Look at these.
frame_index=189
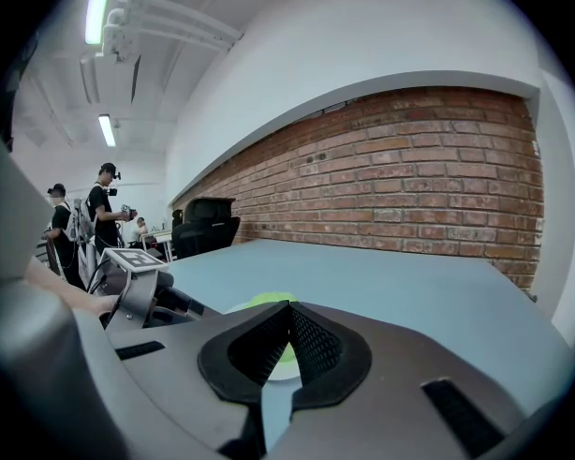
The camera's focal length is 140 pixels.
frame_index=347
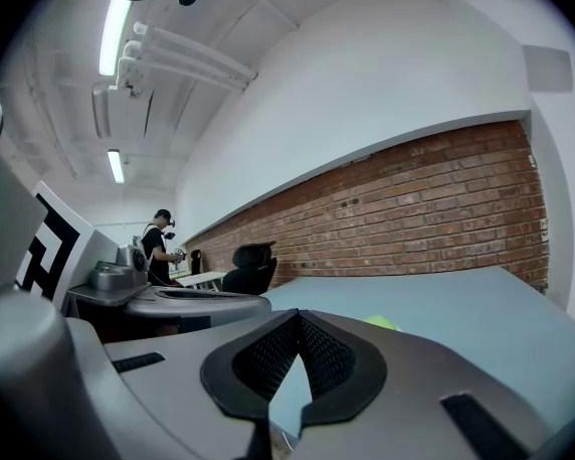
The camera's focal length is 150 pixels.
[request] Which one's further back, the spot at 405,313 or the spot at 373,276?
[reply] spot at 373,276
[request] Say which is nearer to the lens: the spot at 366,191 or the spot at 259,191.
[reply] spot at 366,191
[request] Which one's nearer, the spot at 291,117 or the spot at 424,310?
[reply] spot at 424,310
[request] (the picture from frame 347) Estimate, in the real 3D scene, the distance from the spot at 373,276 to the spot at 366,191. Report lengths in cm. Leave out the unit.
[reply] 47.1
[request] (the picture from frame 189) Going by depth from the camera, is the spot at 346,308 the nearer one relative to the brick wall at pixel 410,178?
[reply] Yep
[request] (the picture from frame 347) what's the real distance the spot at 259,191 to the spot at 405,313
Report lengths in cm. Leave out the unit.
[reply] 113.9
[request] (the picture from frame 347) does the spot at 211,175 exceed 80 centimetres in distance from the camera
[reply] Yep
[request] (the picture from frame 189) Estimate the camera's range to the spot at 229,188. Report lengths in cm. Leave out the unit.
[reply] 117.6
